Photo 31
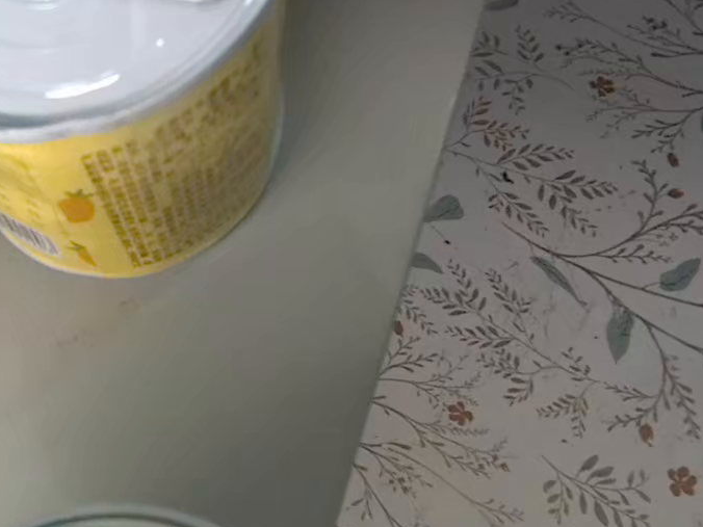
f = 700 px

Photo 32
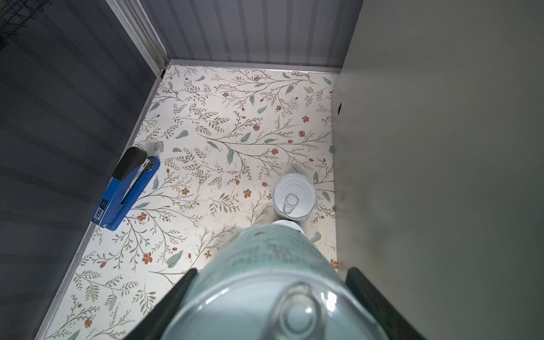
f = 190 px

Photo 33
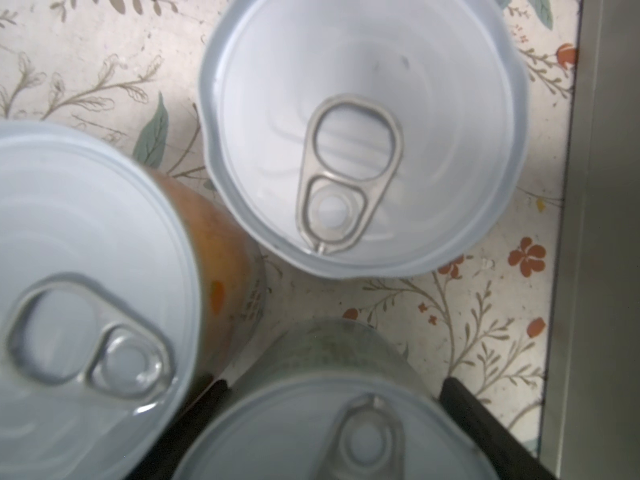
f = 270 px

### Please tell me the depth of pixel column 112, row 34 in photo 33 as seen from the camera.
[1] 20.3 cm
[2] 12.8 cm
2

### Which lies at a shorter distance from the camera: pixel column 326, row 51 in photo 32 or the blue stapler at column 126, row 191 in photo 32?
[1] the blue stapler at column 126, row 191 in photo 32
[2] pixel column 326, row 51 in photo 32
1

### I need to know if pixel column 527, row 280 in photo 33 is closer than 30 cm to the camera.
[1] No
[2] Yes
2

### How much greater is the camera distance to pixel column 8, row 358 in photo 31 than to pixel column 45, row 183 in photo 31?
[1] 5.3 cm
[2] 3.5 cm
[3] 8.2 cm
2

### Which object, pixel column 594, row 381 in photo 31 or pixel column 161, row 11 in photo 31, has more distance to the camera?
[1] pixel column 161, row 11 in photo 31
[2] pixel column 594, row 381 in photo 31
2

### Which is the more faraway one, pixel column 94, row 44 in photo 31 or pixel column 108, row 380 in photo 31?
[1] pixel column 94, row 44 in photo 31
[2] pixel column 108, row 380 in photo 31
2

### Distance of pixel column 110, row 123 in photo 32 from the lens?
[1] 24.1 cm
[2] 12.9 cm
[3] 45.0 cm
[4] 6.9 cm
3

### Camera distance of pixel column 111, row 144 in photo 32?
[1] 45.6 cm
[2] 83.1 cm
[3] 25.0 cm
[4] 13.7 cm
1

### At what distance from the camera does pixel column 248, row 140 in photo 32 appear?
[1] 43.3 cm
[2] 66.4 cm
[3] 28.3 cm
1

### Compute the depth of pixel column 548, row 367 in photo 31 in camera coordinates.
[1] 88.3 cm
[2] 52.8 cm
2

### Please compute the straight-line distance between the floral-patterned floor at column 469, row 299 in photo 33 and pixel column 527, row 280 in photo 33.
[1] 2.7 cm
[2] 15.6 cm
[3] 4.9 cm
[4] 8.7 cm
1

